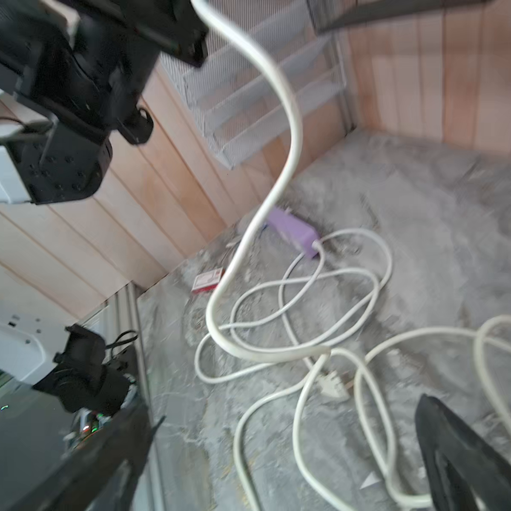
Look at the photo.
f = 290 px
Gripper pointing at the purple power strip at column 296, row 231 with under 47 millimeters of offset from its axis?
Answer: no
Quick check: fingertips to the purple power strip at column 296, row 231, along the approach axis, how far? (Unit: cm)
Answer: 42.1
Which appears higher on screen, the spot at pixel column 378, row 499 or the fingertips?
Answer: the fingertips
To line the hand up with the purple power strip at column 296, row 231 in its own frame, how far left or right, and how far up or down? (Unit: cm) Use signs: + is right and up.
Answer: (1.3, -11.3)
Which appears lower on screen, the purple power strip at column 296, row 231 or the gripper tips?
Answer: the gripper tips
